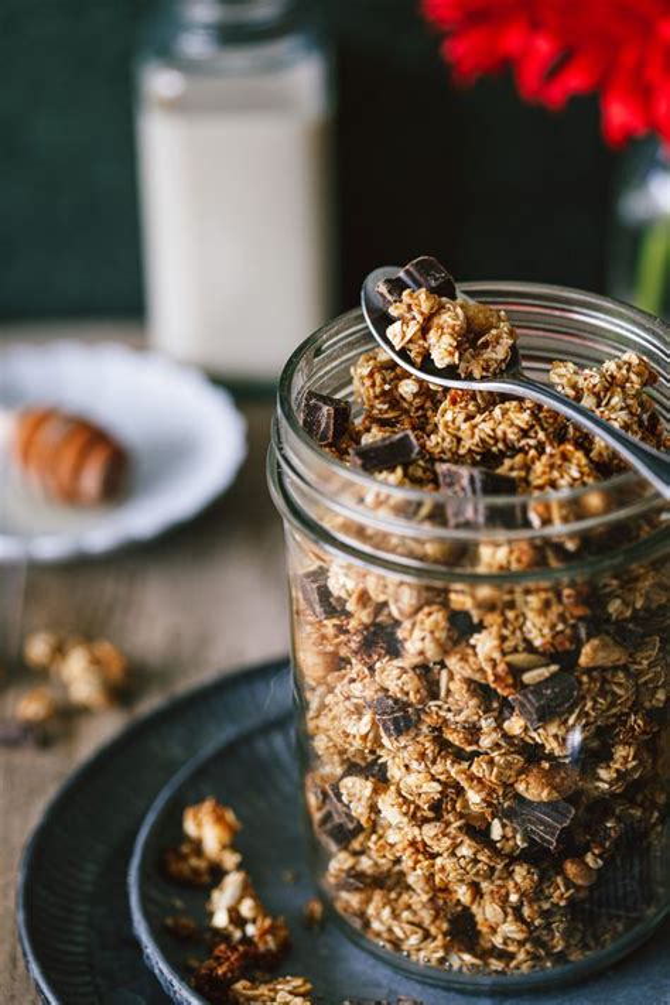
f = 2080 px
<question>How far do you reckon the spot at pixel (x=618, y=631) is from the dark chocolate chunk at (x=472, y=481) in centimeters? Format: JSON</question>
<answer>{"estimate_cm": 5}</answer>
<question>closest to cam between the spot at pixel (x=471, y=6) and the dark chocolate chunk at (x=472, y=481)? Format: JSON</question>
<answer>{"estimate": "dark chocolate chunk at (x=472, y=481)"}</answer>
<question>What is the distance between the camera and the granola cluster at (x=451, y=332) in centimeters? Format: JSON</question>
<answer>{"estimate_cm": 48}</answer>
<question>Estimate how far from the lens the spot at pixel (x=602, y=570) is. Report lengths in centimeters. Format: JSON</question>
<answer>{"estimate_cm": 45}</answer>
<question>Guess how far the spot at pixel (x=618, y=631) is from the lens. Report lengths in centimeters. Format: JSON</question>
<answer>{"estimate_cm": 46}</answer>
